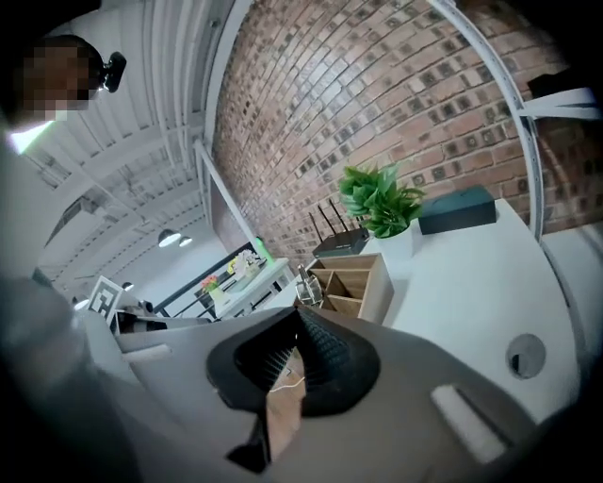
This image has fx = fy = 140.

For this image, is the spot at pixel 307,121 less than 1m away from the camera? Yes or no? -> yes
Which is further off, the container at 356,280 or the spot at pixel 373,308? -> container at 356,280
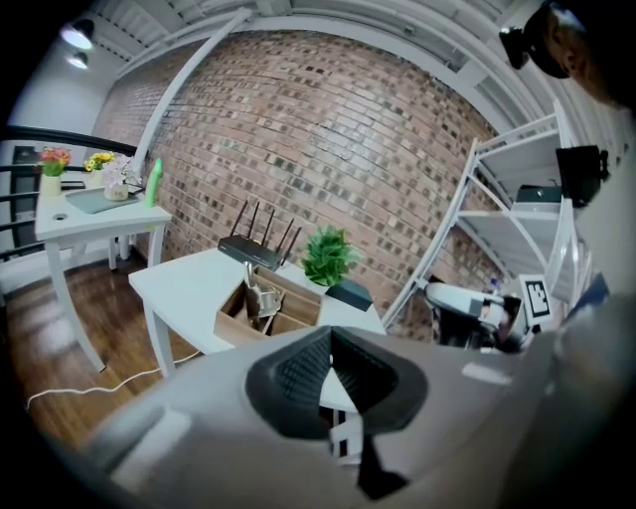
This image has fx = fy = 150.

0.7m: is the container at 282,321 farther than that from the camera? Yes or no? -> no
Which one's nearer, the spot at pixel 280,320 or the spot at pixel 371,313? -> spot at pixel 280,320
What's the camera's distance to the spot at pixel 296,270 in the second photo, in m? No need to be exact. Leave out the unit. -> 0.74
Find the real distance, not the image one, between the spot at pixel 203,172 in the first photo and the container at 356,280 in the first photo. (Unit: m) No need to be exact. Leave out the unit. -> 2.99
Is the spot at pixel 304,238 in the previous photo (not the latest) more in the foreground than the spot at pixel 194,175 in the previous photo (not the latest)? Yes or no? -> yes
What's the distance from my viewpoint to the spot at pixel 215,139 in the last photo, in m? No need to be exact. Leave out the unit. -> 0.67
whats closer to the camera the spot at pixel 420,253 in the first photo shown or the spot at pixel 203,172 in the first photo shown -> spot at pixel 420,253 in the first photo shown
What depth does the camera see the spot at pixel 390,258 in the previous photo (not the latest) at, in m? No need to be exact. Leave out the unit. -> 0.36
